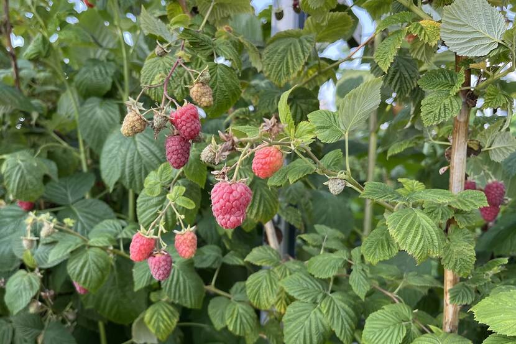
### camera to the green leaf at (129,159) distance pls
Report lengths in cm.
59.1 centimeters

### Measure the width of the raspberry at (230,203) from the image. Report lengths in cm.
2.1 centimeters

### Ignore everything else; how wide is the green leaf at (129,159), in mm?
51 millimeters

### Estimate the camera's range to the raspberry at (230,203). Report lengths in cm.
42.4 centimeters

